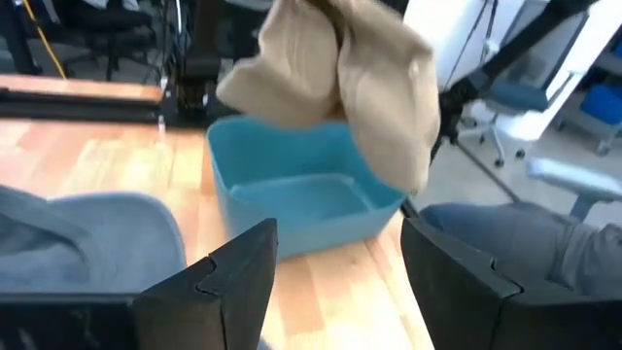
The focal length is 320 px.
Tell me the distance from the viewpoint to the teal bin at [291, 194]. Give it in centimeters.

~54.1 cm

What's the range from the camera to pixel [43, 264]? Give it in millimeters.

~342 mm

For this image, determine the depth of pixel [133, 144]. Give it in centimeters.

~57.0 cm

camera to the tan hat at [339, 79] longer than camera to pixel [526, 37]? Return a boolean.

false

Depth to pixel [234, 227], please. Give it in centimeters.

~39.8 cm

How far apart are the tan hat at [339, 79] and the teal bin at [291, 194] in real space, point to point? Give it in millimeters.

~344 mm

